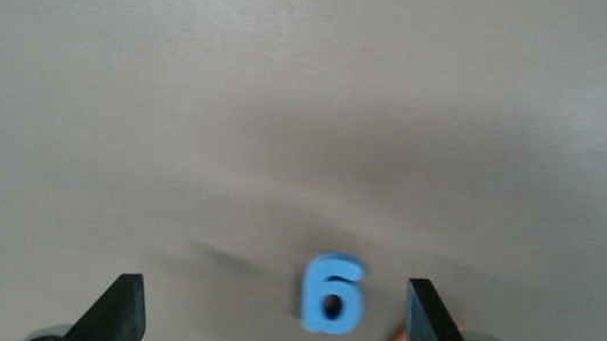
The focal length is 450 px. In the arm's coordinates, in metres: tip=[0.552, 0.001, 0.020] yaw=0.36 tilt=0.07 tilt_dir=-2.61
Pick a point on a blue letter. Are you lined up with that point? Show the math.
Blue letter: at (332, 297)
Where the gripper would land: (284, 269)
Error right in the picture ≈ 0.020 m
Error up in the picture ≈ -0.013 m
Picture right, in the arm's axes = (cos(yaw), sin(yaw)) = (cos(0.36), sin(0.36)) = (0.936, 0.352)
Picture up, in the arm's axes = (-sin(yaw), cos(yaw)) = (-0.352, 0.936)
Move = error right * picture right + error up * picture up = 0.020 * (0.936, 0.352) + (-0.013) * (-0.352, 0.936) = (0.023, -0.005) m
New position = tip + move = (0.552, 0.001) + (0.023, -0.005) = (0.575, -0.004) m
Length of the move = sqrt(0.023^2 + (-0.005)^2) = 0.024 m
Lined up (within 0.02 m)? 0.024 >= 0.02, so no
